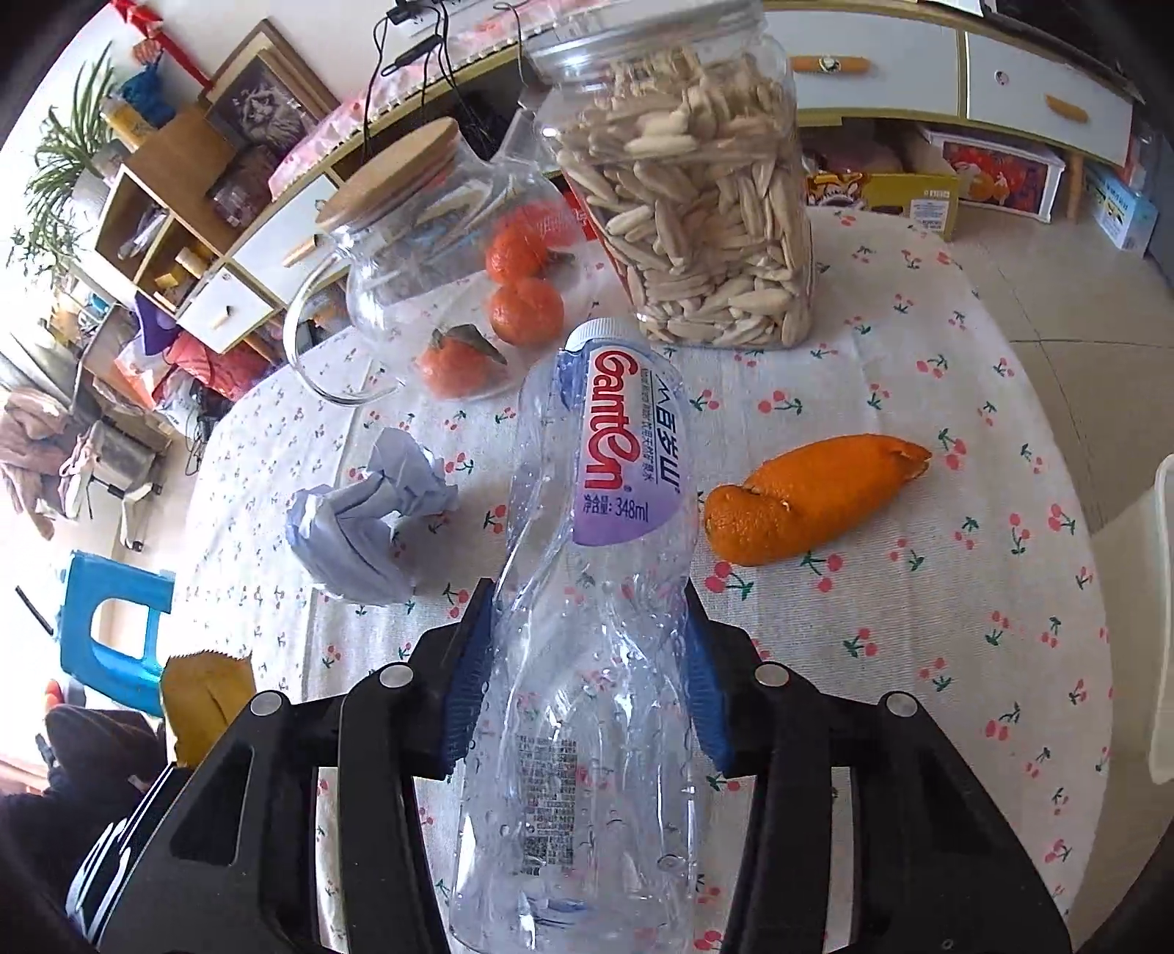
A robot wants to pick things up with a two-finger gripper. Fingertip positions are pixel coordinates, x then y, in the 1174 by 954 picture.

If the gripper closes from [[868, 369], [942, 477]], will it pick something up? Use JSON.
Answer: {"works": false, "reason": "slips"}

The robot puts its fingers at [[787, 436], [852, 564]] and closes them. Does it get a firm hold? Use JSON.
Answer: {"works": true}

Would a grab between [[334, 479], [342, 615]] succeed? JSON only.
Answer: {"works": true}

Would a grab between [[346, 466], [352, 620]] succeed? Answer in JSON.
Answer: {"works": true}

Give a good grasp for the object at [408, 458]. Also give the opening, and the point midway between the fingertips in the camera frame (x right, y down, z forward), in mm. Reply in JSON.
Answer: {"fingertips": [[339, 462], [365, 616]], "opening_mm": 85, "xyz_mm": [-107, 24, 182]}

